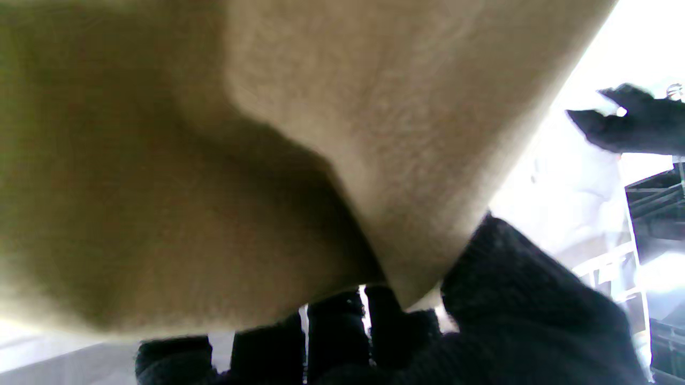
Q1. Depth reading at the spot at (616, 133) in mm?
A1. About 342 millimetres.

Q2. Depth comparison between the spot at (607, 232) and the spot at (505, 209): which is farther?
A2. The spot at (607, 232), it's more distant.

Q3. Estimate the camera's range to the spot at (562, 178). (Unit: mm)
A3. Maybe 870 millimetres.

